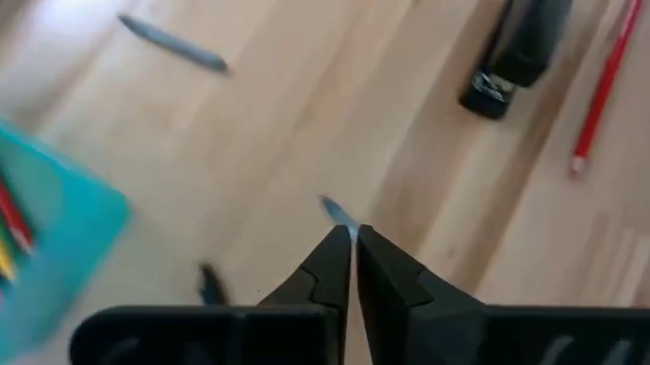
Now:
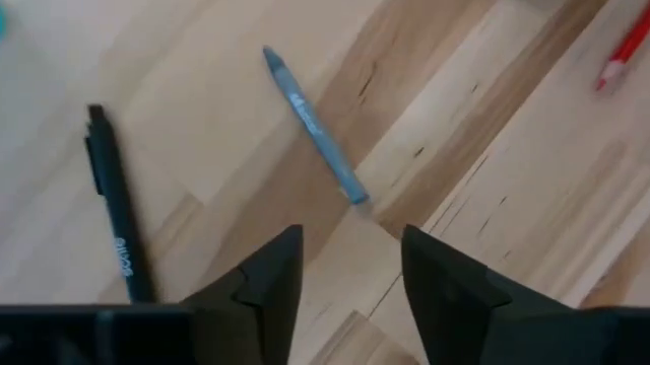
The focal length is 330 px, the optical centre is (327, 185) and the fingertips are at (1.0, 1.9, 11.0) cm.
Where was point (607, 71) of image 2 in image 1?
[575, 164]
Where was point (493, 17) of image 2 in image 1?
[479, 144]
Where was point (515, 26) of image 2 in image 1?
[495, 147]
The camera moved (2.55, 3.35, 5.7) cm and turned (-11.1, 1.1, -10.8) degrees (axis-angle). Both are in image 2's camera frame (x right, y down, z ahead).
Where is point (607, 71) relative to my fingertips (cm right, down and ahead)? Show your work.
Same point in image 1: (575, 164)
Lens distortion: small
Without the rotation = (575, 164) rotated by (11.1, -1.1, 10.8) degrees = (575, 147)
Disparity in y = 147 - 71 = 76 px
Pixels from centre = 147 - 185 = -38 px
Depth = (focal length * move down - pixels from centre * move ahead) / disparity = (330 * 3.35 - (-38) * 5.7) / 76 = (1105.5 - (-216.6)) / 76 = 1322.1 / 76 = 17.4 cm
Right of the camera ~ 15.0 cm
Down from the camera ~ -6.1 cm
From the fingertips = (right, down, depth) - fingertips = (15.0, -6.1, 17.4) - (1.0, 1.9, 11.0) = (14.0, -8.0, 6.4) cm
Would closing now pinch that exact spot? no
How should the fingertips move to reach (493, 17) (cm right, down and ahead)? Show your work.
Same point in image 1: (479, 144)
Lens distortion: small
Without the rotation = (479, 144) rotated by (11.1, -1.1, 10.8) degrees = (488, 108)
Disparity in y = 108 - 17 = 91 px
Pixels from centre = 108 - 185 = -77 px
Depth = (focal length * move down - pixels from centre * move ahead) / disparity = (330 * 3.35 - (-77) * 5.7) / 91 = (1105.5 - (-438.9)) / 91 = 1544.4 / 91 = 17.0 cm
Right of the camera ~ 8.7 cm
Down from the camera ~ -8.8 cm
From the fingertips = (right, down, depth) - fingertips = (8.7, -8.8, 17.0) - (1.0, 1.9, 11.0) = (7.7, -10.7, 6.0) cm
Would closing now pinch that exact spot? no
